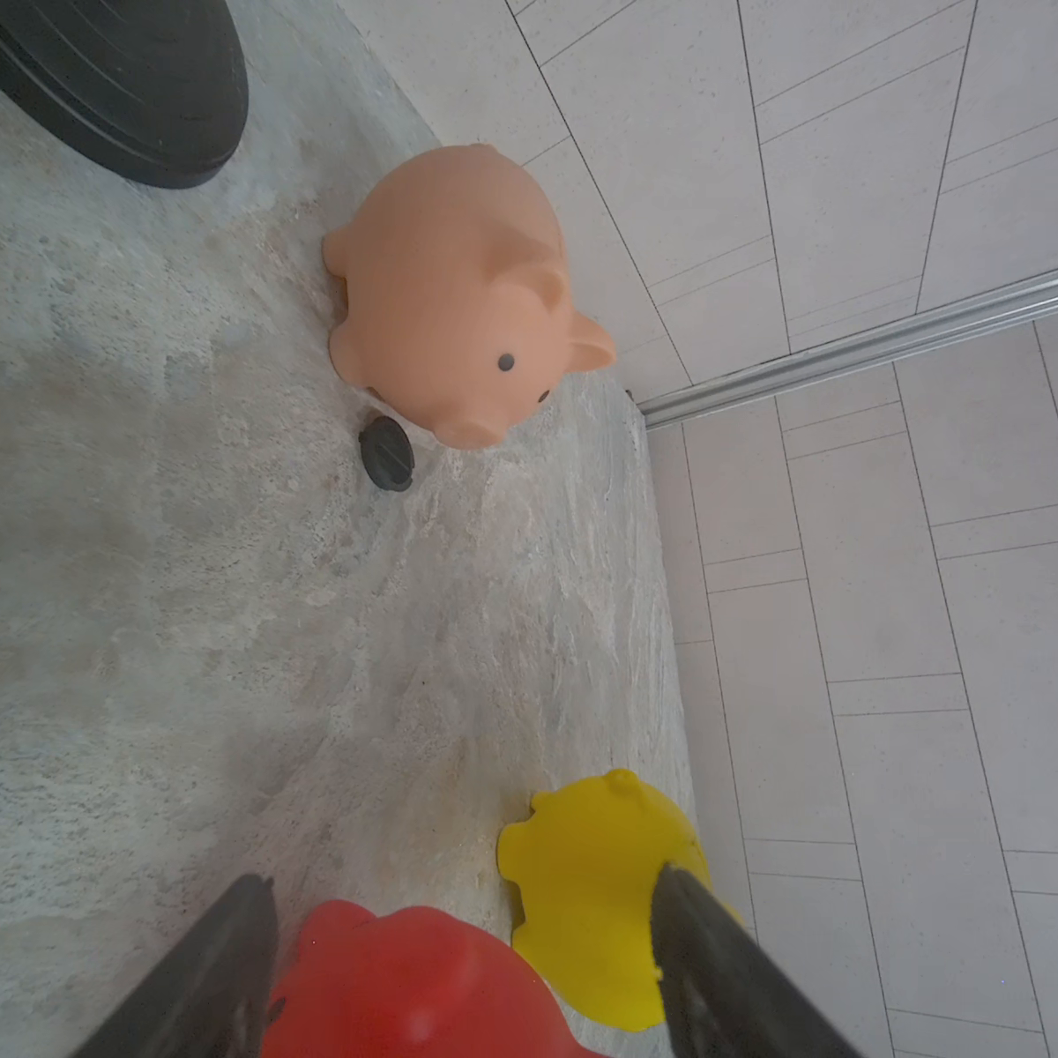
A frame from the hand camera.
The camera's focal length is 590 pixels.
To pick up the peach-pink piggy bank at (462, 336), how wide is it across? It's about 4.3 inches across.
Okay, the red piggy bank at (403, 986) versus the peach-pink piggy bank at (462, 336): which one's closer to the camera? Going with the red piggy bank.
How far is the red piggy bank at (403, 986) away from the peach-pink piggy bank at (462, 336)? Close to 7.8 inches.
